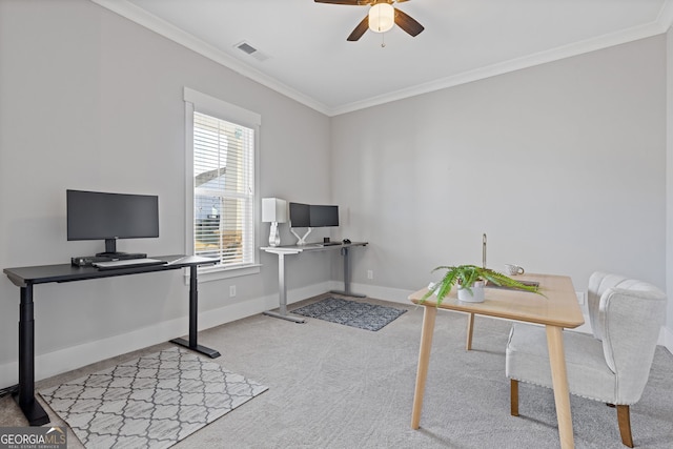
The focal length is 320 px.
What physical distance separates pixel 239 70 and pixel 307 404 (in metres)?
3.39

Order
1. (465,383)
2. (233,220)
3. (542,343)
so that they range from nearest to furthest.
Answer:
(542,343) → (465,383) → (233,220)

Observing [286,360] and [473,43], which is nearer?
[286,360]

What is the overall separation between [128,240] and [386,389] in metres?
2.36

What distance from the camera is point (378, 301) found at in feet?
14.7

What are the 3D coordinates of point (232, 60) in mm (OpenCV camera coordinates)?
(-1124, -1780, 3520)

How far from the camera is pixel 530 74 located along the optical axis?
3.51 meters

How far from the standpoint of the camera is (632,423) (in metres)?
1.77

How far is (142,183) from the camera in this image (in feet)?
9.31

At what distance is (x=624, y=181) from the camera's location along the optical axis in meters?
3.05

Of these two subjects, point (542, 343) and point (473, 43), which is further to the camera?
point (473, 43)

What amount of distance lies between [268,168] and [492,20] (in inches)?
108

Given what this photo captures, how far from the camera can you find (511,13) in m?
2.74

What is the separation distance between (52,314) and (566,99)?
4.91 meters

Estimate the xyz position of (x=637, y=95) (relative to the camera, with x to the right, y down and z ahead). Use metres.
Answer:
(2.79, -1.20, 3.01)

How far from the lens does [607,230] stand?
3.13 m

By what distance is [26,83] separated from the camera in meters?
2.21

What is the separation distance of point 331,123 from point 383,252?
218 centimetres

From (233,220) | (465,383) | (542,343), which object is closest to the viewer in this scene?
(542,343)

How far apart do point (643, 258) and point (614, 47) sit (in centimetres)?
200

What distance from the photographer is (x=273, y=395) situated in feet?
6.72

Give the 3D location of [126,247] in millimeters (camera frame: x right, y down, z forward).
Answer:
(-1760, 194, 2723)

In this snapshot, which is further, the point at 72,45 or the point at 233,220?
the point at 233,220
